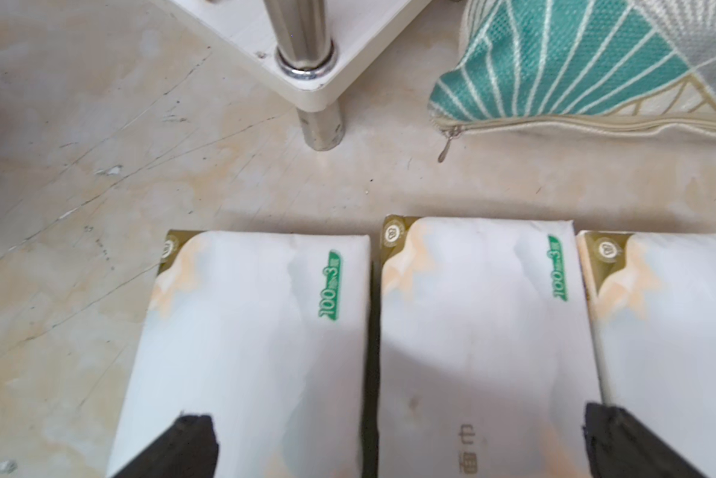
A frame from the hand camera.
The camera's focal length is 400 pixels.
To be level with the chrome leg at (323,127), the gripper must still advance 17 cm.
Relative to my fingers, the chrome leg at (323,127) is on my left.
